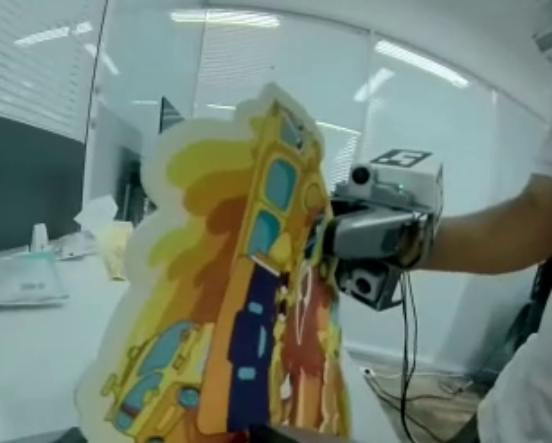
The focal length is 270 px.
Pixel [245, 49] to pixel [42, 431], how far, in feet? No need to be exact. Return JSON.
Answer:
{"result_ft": 7}
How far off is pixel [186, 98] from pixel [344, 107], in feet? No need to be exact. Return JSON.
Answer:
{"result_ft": 4}
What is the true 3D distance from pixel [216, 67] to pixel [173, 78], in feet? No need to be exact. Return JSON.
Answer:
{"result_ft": 2}
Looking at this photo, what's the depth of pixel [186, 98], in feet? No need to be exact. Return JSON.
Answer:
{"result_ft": 5}
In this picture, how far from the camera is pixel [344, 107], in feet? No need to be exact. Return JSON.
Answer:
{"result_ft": 7}
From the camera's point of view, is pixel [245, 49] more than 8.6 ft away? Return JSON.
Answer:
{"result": false}
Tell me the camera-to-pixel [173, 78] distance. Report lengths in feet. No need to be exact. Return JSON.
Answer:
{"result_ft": 4}
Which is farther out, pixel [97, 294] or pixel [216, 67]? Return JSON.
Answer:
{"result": "pixel [216, 67]"}
